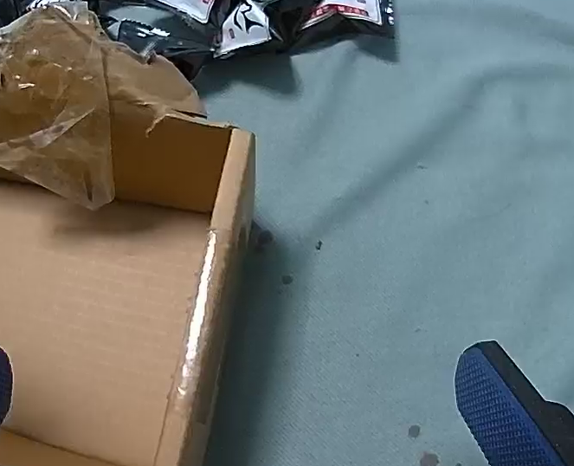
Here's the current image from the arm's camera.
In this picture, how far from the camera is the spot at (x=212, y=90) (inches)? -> 10
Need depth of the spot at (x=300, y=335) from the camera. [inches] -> 8
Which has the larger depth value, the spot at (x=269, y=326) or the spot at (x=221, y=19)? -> spot at (x=221, y=19)
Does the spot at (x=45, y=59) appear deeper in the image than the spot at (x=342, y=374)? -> Nope
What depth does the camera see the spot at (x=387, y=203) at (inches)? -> 9
